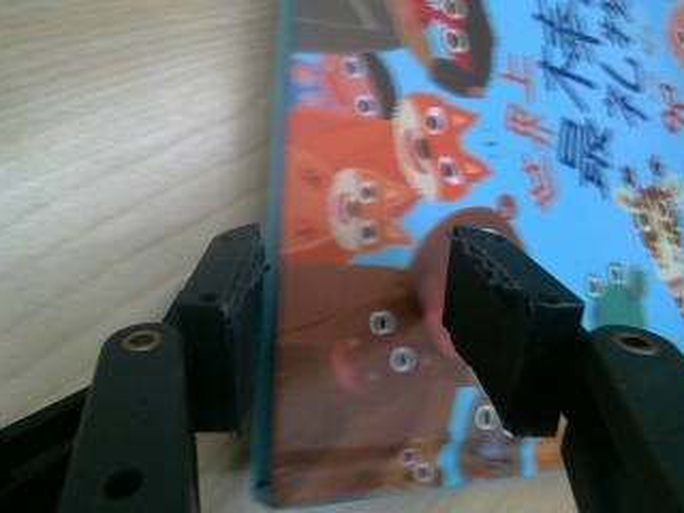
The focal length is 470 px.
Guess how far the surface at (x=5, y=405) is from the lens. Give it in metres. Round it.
about 0.08 metres
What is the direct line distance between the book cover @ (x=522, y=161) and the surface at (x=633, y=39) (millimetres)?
about 100 millimetres
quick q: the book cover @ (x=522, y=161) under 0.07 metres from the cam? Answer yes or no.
no
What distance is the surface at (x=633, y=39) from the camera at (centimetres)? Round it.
about 20 centimetres
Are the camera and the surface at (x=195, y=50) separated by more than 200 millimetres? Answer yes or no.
no
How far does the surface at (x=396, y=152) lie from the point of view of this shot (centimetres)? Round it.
about 12 centimetres
